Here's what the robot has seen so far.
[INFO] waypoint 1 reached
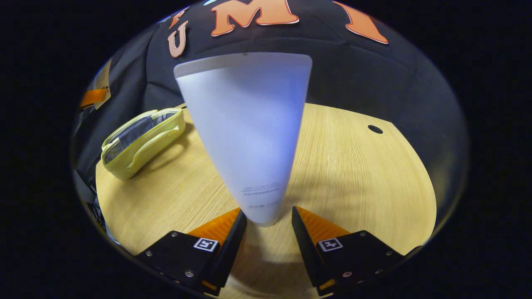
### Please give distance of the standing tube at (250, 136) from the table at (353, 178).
It comes to 19.5 cm.

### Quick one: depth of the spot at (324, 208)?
Depth: 14.3 cm.

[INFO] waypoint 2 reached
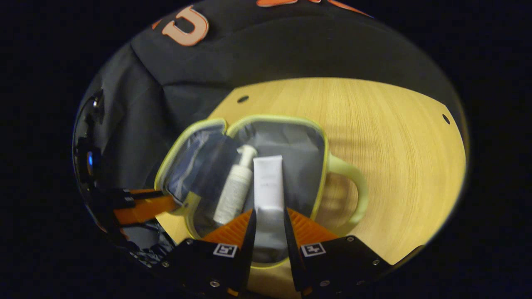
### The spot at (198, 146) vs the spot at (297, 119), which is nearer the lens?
The spot at (297, 119), it seems.

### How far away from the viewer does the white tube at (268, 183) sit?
19.4 cm.

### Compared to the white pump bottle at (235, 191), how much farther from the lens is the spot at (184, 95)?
28.9 cm, approximately.

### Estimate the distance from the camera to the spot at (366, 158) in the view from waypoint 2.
I'd estimate 19.2 cm.

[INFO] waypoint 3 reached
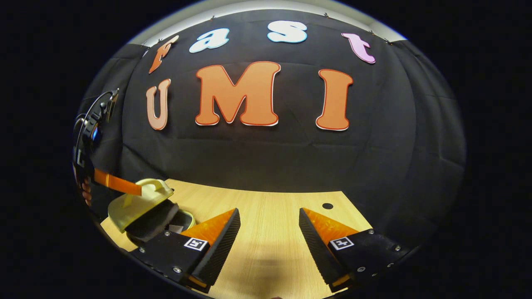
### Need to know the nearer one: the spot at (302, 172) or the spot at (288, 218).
The spot at (288, 218), it seems.

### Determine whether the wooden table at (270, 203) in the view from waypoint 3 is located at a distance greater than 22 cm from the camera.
yep

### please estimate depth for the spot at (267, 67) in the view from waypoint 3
38.6 cm.

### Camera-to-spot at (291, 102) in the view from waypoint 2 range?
It's roughly 34.3 cm from the lens.

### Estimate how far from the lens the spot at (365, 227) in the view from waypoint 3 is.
The camera is 32.0 cm from the spot at (365, 227) in the view from waypoint 3.

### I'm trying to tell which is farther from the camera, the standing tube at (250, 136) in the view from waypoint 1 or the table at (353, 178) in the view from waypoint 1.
Probably the table.

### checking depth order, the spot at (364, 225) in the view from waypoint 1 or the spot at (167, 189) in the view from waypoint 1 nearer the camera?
The spot at (364, 225) in the view from waypoint 1 is nearer the lens.

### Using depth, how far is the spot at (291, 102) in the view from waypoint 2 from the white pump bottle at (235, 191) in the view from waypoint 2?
Best guess: 29.4 cm.

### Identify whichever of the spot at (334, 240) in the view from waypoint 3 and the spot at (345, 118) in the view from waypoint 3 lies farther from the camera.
The spot at (345, 118) in the view from waypoint 3 is the farther one.

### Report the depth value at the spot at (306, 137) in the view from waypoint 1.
The camera is 26.7 cm from the spot at (306, 137) in the view from waypoint 1.

